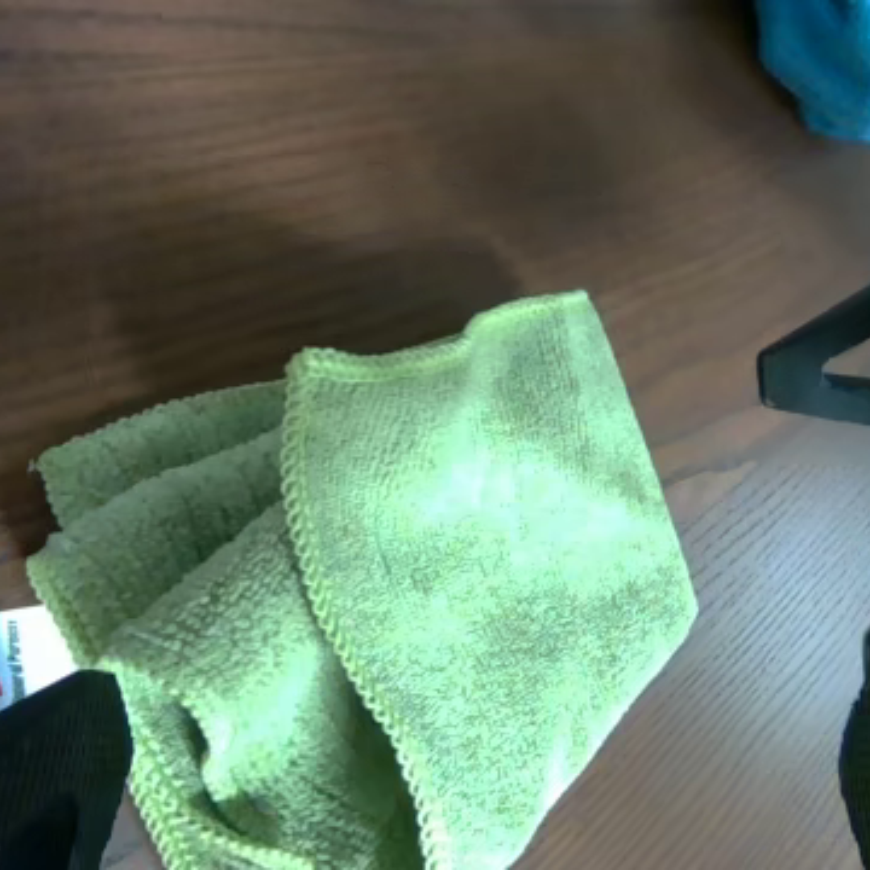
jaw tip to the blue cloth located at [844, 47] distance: 0.400 metres
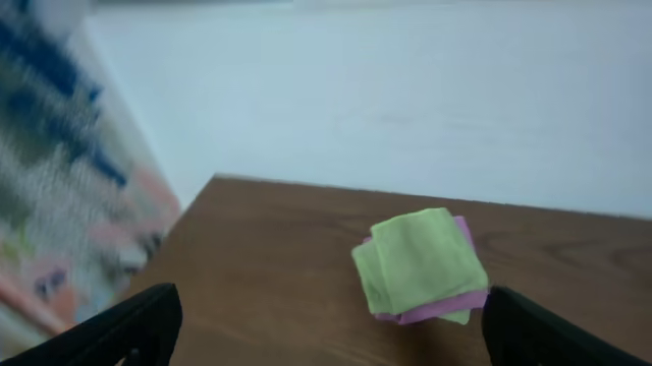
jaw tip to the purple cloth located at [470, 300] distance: 0.413 metres
